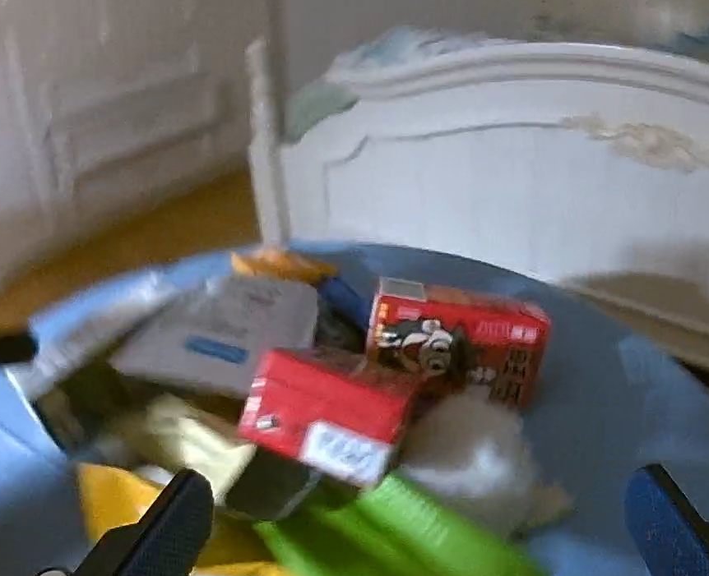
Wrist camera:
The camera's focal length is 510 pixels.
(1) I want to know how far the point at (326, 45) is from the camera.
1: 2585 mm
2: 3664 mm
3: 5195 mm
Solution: 1
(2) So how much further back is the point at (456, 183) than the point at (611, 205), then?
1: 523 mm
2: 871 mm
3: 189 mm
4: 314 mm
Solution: 3
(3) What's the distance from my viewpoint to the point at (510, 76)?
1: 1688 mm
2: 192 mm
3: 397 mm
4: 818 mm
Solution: 4
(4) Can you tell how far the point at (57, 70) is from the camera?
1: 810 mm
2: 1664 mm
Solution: 2
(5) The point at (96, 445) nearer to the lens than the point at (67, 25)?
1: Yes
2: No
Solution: 1
